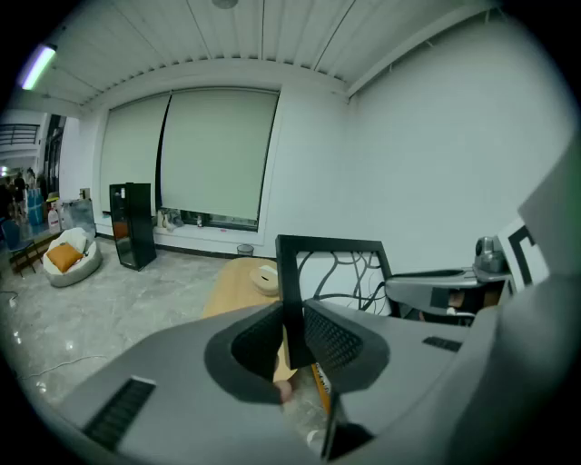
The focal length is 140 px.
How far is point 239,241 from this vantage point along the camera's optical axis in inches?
72.01

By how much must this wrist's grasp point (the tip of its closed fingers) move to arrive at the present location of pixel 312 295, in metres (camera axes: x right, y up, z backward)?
(0.013, -0.004, -0.010)

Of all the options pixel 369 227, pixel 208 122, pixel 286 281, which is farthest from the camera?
pixel 208 122

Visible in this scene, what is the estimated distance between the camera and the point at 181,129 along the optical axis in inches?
55.02

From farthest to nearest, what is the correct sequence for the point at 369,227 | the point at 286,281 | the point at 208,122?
the point at 208,122
the point at 369,227
the point at 286,281

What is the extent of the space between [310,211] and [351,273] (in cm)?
175.7

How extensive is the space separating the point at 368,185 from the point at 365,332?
1.544m

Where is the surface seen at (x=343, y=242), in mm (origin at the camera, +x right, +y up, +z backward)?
(59, -10, -146)

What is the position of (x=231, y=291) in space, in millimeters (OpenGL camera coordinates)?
(-362, -357, -760)

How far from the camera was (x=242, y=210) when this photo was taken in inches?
73.63

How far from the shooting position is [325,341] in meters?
0.077

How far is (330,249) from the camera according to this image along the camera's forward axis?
0.140 metres

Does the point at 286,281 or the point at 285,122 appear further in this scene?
the point at 285,122

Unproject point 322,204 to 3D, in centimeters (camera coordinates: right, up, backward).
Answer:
(44.3, 39.6, -183.3)

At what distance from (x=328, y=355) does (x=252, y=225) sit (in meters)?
2.197

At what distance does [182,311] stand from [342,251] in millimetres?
1439

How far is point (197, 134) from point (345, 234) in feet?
8.074

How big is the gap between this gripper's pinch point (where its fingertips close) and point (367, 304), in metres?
0.078

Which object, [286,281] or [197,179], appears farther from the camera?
[197,179]

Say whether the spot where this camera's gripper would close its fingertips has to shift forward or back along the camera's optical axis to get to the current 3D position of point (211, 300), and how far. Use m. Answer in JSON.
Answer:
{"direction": "forward", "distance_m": 0.552}

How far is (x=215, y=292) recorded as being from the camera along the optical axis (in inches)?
28.40

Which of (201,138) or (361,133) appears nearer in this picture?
(361,133)

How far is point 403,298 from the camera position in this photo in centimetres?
11.0

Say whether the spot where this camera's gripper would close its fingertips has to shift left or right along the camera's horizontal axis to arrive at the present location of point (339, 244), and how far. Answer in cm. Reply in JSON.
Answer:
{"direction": "right", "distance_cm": 4.7}

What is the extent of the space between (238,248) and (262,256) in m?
0.386

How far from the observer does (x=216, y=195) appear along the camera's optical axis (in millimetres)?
1769

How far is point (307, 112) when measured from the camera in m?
1.481
